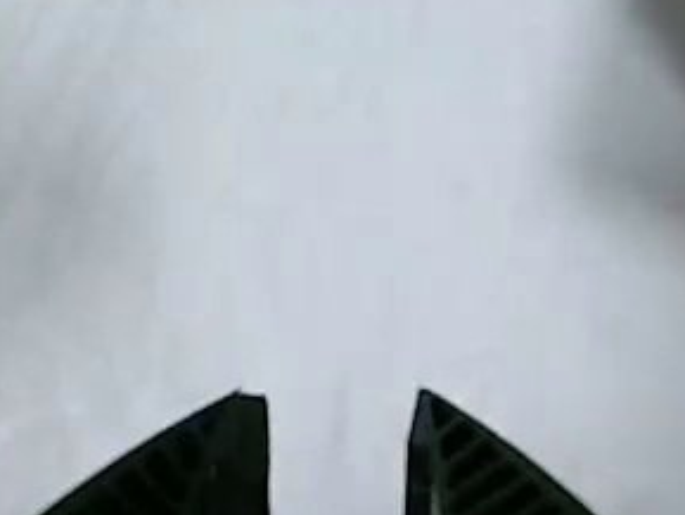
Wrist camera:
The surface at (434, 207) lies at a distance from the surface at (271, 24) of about 5 centimetres.
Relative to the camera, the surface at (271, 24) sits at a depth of 21 centimetres.
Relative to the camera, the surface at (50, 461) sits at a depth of 19 centimetres.
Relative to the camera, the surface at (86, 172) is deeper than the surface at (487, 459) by 8 centimetres.
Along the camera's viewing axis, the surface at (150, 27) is 21 centimetres out.
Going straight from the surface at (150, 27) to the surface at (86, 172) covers 3 centimetres.
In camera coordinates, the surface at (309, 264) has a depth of 20 centimetres.
